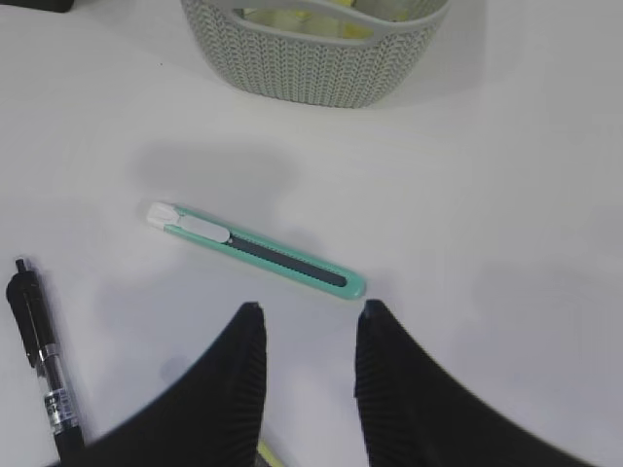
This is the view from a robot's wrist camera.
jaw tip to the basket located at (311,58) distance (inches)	6.8
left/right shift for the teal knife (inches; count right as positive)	-1.0
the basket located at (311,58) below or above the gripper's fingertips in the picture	above
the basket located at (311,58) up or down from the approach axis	up
